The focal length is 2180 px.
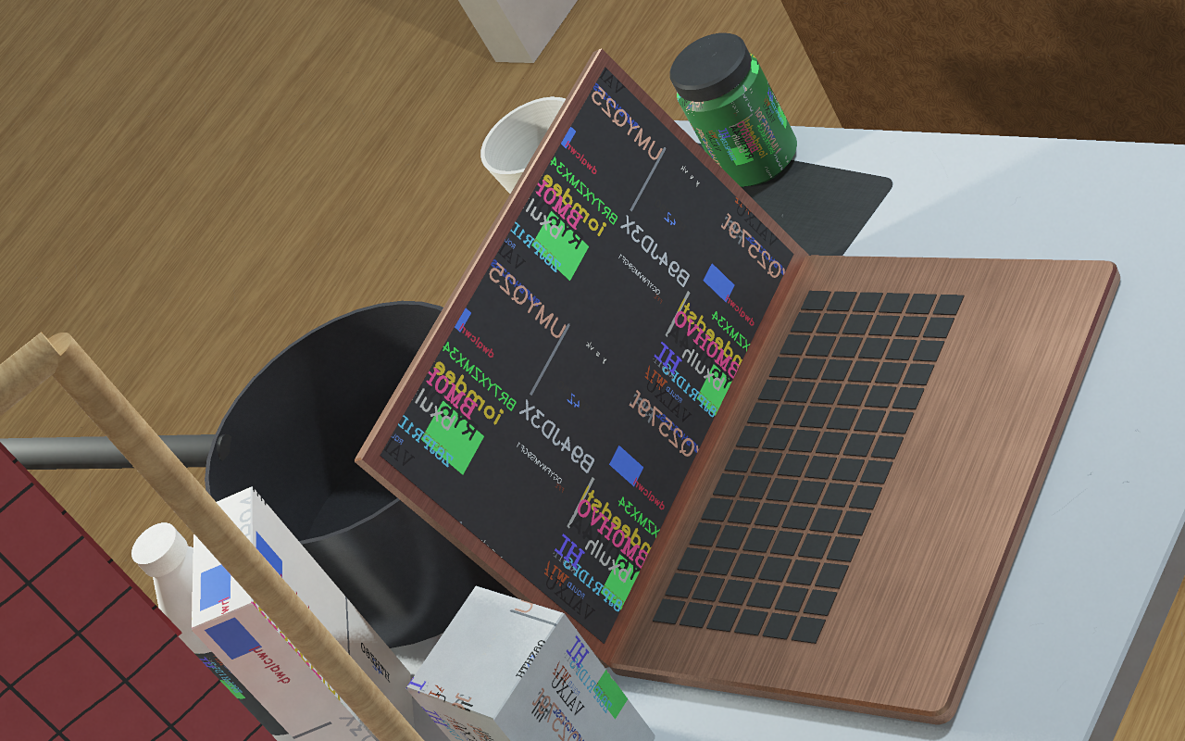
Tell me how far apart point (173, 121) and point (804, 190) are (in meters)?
2.347

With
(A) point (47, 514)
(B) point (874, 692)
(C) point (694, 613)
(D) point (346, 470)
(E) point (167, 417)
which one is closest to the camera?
(A) point (47, 514)

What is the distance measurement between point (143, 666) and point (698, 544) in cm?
41.6

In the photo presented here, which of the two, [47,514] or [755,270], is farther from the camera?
[755,270]

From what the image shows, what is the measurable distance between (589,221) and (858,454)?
0.713 feet

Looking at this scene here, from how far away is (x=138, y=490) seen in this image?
304.3 cm

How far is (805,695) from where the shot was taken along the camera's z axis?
1.212 metres

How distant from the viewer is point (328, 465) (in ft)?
4.950

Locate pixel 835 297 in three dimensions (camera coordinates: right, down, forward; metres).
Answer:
(0.157, -0.047, 1.413)

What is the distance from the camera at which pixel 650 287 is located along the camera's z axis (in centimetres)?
136.4

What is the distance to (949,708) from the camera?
1167mm

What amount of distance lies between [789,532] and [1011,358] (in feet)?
0.559

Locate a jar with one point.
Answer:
(733, 108)

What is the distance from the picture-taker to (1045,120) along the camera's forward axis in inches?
73.69

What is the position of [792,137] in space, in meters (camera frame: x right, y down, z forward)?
(0.141, -0.164, 1.539)

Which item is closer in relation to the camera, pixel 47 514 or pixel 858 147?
pixel 47 514

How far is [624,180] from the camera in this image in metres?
1.367

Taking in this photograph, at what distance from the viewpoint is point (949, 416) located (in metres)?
1.303
